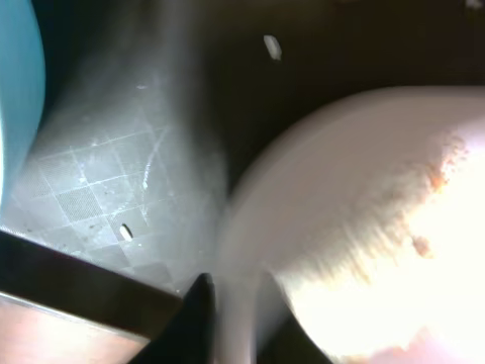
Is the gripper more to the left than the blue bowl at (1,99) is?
No.
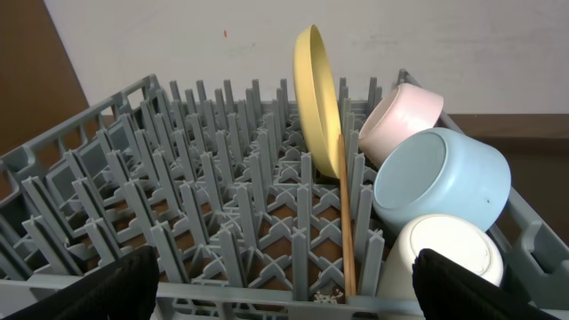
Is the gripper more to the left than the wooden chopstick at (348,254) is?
Yes.
